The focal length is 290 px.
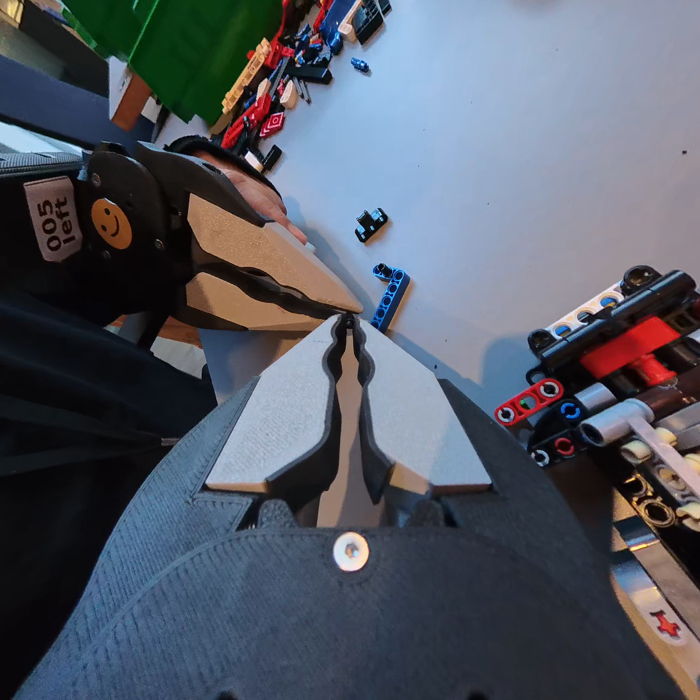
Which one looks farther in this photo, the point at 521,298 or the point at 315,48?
the point at 315,48

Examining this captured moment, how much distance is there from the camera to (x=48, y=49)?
3.582 m

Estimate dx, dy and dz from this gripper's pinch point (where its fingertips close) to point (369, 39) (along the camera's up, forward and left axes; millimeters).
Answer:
(249, 96, -17)

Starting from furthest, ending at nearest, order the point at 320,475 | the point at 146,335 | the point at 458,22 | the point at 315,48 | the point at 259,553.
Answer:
the point at 146,335
the point at 315,48
the point at 458,22
the point at 320,475
the point at 259,553

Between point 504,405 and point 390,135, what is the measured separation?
203 millimetres

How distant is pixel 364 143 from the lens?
0.223 m

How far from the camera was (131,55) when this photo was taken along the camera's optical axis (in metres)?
0.328

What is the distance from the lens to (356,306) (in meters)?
0.156

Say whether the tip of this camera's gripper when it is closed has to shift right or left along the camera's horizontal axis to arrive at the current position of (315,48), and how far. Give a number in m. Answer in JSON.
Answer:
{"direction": "left", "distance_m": 0.033}

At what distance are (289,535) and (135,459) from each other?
27.3cm

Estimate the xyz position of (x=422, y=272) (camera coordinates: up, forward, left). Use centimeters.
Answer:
(4.4, 16.9, -4.2)

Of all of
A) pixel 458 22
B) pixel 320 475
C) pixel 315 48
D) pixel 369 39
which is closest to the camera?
pixel 320 475

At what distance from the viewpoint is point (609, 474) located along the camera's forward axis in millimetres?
96

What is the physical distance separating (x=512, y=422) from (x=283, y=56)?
43.5 centimetres

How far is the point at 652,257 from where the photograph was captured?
0.366ft

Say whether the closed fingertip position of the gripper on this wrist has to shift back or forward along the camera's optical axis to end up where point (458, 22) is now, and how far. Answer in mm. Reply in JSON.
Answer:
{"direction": "forward", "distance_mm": 41}

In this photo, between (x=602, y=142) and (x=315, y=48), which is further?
(x=315, y=48)

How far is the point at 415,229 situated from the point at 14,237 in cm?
19.3

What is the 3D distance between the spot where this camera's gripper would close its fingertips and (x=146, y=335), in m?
0.407

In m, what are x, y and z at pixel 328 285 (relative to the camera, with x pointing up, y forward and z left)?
(0.034, 0.152, 0.011)

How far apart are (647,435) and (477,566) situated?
0.065m

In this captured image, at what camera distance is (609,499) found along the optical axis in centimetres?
10.4

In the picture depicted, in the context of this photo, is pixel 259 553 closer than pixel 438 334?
Yes

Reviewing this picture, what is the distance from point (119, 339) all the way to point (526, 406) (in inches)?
15.01

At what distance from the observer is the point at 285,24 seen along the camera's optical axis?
0.338m

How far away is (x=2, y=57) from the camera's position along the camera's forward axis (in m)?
0.863

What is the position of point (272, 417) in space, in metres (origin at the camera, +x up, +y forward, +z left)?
(-0.019, 0.081, 0.021)
